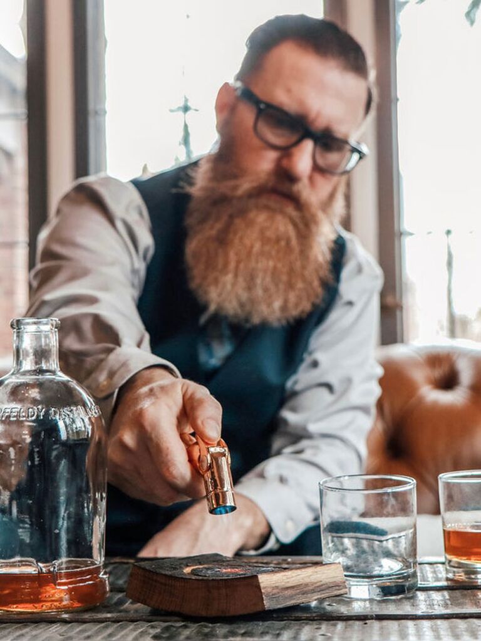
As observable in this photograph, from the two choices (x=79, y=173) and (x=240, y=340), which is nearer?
(x=240, y=340)

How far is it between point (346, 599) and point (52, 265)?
66cm

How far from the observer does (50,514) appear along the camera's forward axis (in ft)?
1.94

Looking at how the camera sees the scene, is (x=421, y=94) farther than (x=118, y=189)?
Yes

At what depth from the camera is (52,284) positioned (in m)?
1.05

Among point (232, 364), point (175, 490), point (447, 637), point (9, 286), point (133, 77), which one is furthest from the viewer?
point (9, 286)

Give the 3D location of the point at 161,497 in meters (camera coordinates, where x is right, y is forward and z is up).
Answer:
(-0.07, 0.81, -0.16)

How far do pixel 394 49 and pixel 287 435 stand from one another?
686 millimetres

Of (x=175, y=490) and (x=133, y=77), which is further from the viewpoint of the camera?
(x=133, y=77)

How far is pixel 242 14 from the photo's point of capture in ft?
3.86

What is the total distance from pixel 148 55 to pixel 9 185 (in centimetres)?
44

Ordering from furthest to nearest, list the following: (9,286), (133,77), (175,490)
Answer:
1. (9,286)
2. (133,77)
3. (175,490)

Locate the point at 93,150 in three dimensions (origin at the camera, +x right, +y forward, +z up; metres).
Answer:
(-0.24, 1.44, 0.28)

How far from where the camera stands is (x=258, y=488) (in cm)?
103

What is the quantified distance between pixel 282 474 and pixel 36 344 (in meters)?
0.51

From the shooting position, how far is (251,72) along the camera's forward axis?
1.13 m

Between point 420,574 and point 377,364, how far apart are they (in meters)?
0.65

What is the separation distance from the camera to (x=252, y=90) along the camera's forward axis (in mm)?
1133

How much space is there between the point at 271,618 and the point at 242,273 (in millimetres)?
657

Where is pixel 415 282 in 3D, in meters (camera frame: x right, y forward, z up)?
(0.29, 1.45, 0.06)

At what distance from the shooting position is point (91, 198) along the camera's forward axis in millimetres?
1142

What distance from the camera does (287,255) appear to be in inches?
44.8

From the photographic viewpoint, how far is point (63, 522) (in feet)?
1.94
